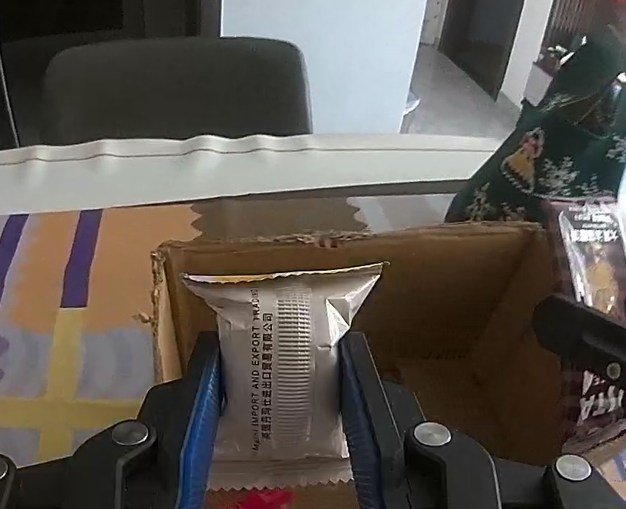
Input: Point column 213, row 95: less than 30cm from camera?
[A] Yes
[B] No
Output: B
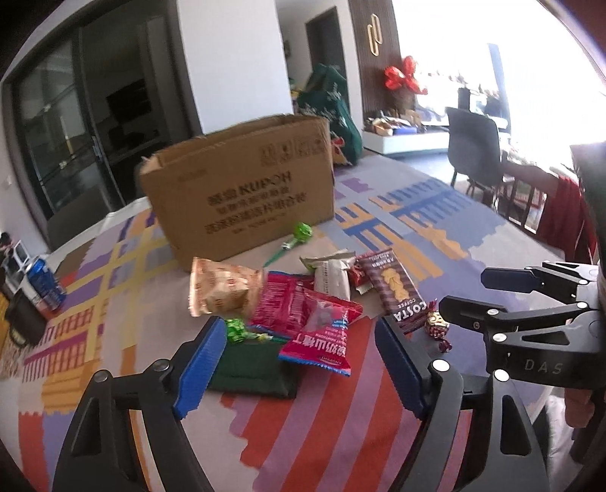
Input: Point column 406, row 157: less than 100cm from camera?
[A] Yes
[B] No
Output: B
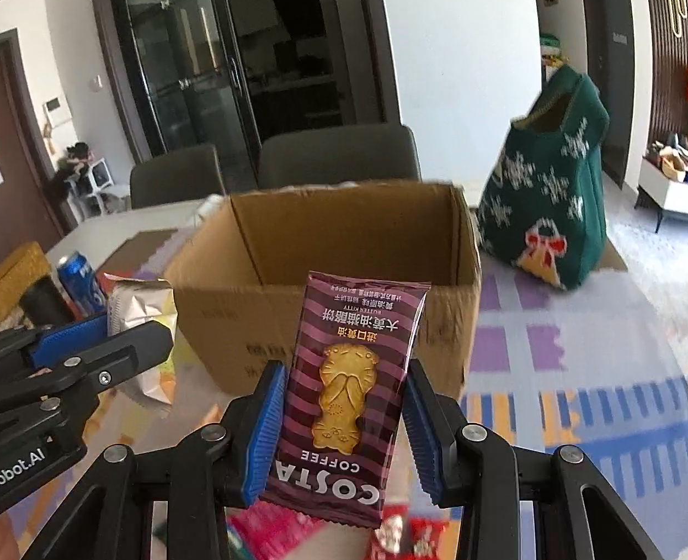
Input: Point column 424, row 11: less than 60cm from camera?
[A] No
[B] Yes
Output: A
